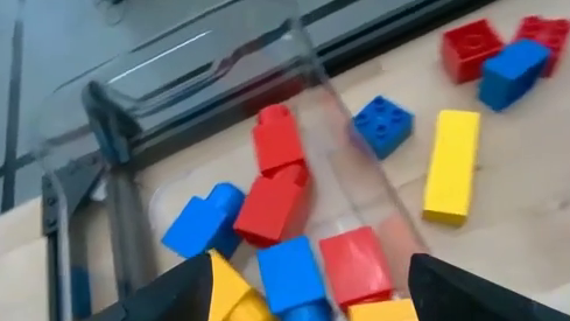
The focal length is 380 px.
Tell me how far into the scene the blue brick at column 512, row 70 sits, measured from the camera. Around 23.2 cm.
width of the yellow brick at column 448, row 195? Around 2.4 cm.
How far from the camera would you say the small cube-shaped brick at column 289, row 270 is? Around 21.4 cm.
